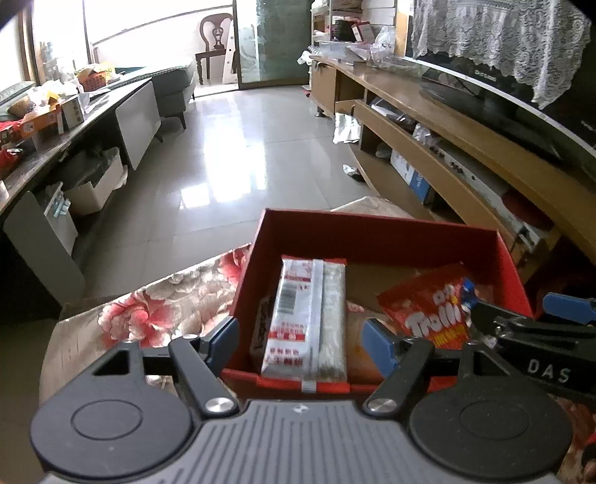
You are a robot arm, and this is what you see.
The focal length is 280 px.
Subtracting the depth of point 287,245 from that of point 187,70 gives 35.2 inches.
